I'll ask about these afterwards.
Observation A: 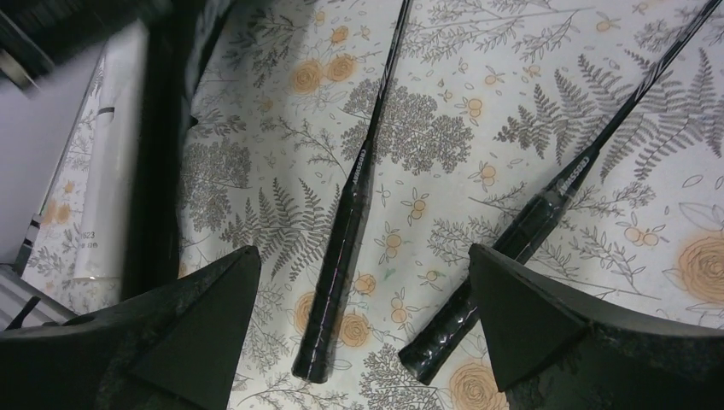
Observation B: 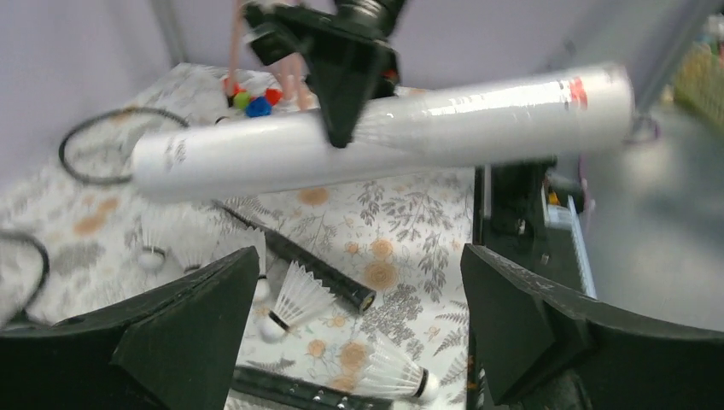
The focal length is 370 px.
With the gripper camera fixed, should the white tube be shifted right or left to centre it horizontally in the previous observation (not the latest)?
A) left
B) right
B)
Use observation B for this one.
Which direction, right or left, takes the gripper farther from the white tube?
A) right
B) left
B)
